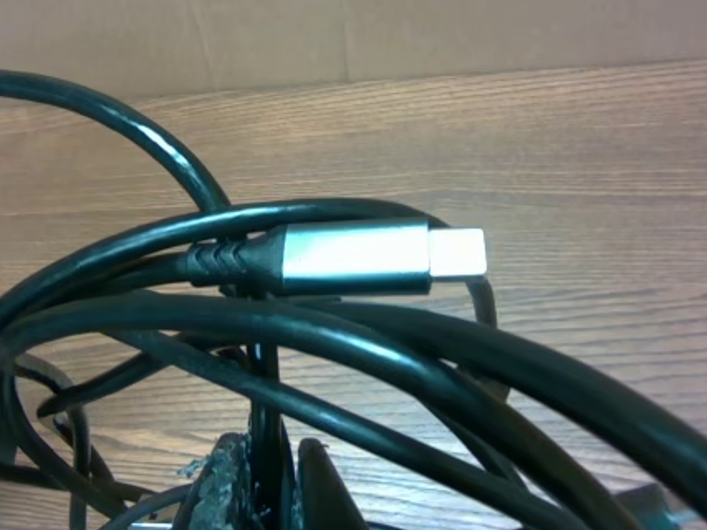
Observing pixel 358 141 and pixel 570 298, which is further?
pixel 358 141

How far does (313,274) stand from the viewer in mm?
79

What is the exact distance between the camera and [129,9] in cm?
50.2

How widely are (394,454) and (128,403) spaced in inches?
14.56

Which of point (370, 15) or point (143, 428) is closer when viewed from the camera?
point (143, 428)

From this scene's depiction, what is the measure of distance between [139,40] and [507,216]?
402mm

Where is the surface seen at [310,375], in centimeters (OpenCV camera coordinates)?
(-3.4, 8.3, 40.6)

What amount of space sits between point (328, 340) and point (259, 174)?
463 mm

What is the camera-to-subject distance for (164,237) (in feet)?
0.27

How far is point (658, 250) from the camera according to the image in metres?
0.45

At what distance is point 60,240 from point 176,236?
0.48 metres

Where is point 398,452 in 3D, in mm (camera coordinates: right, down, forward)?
(7, 30, 86)

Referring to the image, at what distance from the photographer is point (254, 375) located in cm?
8.7

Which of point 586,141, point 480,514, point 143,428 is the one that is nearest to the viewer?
point 480,514

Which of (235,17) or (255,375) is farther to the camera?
(235,17)

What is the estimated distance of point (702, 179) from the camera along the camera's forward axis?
0.48 metres

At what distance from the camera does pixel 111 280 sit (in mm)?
90

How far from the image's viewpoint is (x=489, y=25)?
0.53 m

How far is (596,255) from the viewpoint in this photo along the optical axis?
44.9 centimetres

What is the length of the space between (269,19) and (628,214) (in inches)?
14.47

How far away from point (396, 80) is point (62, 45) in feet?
1.17

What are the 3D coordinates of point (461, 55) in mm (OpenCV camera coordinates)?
(106, -210, 556)

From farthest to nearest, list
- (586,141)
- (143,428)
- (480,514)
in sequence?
(586,141) > (143,428) > (480,514)
